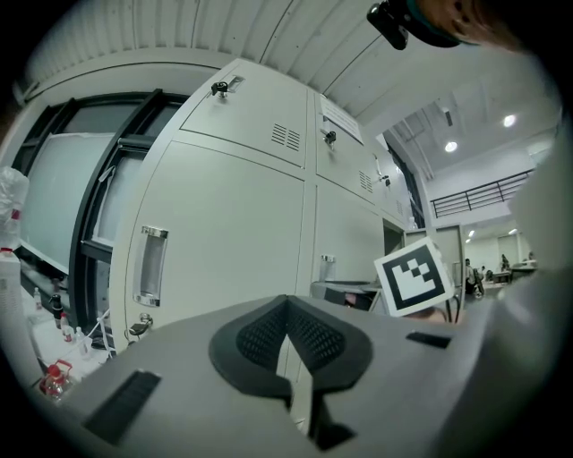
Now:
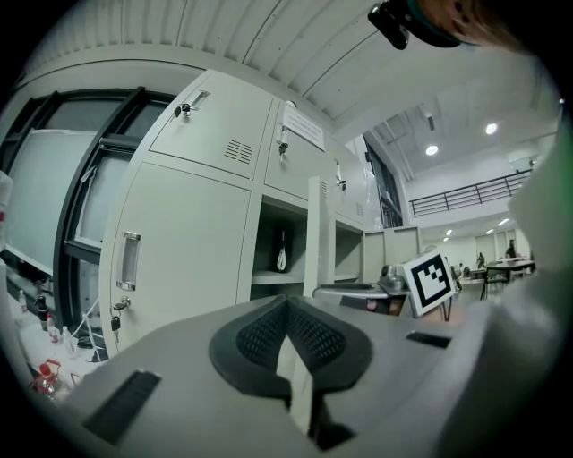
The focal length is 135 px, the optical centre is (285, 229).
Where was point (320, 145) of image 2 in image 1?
[358, 138]
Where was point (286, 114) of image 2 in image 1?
[323, 104]
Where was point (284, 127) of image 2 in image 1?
[324, 117]
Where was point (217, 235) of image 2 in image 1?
[269, 232]
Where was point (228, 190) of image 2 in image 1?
[280, 179]
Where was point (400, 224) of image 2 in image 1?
[422, 224]
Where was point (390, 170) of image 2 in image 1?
[410, 169]
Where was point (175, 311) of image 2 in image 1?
hidden
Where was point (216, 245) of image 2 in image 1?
[269, 245]
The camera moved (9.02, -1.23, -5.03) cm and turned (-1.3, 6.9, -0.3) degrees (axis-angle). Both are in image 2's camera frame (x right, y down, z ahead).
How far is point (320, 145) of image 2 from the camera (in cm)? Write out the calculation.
Match in image 1: (358, 138)
Lens distortion: too large to triangulate
Estimated depth ≈ 51.6 cm
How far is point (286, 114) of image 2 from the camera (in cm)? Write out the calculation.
Match in image 1: (323, 104)
Lens distortion: too large to triangulate
Estimated depth ≈ 44.2 cm
